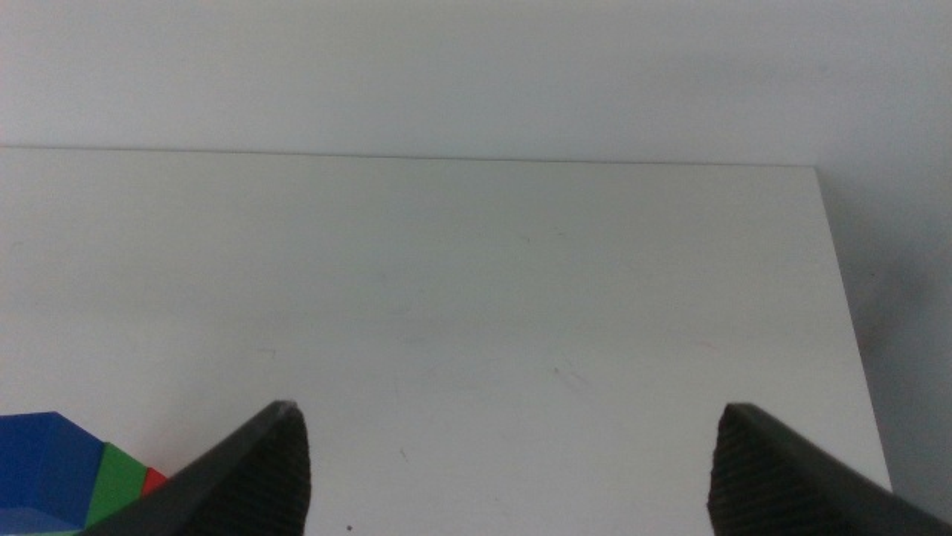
left/right shift for the green cube near column 121, row 477	9.0 inches left
wrist image vertical delta from the tool axis to the green cube near column 121, row 477	7.7 inches down
finger-to-small solid deep-blue cube near column 51, row 453 gap	14.2 inches
